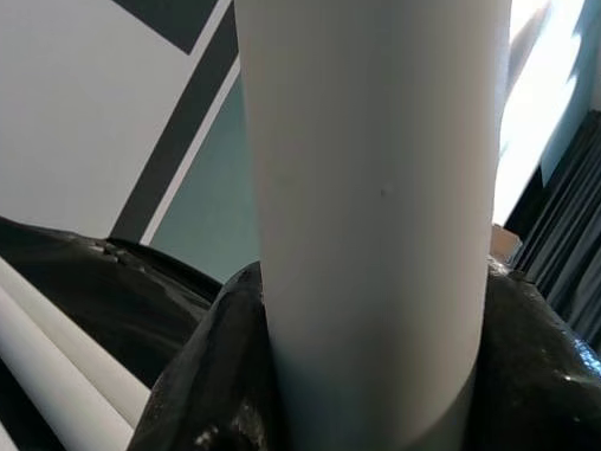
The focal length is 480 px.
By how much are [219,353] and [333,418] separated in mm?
18

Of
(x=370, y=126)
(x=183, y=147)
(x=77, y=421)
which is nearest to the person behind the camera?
(x=370, y=126)

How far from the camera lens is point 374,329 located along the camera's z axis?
58mm

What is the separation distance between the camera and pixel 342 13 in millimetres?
52

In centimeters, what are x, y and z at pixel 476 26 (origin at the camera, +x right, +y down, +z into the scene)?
(2.0, -2.2, 5.3)

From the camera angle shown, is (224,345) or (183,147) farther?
(183,147)

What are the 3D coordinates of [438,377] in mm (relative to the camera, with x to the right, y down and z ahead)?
(18, 19, 61)

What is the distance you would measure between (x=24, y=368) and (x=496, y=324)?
304mm

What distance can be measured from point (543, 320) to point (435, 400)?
18mm

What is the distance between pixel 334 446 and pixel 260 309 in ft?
0.070

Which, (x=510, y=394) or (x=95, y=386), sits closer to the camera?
(x=510, y=394)

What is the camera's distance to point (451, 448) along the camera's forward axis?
67mm

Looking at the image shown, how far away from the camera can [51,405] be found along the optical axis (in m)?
0.270

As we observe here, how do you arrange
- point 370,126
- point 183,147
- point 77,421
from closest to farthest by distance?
point 370,126
point 77,421
point 183,147

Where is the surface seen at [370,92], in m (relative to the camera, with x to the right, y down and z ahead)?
(0.008, -0.015, 0.053)

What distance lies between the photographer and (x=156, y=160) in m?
0.776

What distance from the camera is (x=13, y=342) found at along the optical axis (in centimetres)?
30.3

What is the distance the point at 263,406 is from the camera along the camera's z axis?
63 mm

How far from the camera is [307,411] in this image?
0.218 ft

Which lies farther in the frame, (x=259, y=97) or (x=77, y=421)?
(x=77, y=421)

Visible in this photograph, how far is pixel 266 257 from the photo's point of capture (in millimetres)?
64

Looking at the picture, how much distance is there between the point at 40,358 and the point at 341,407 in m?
0.290
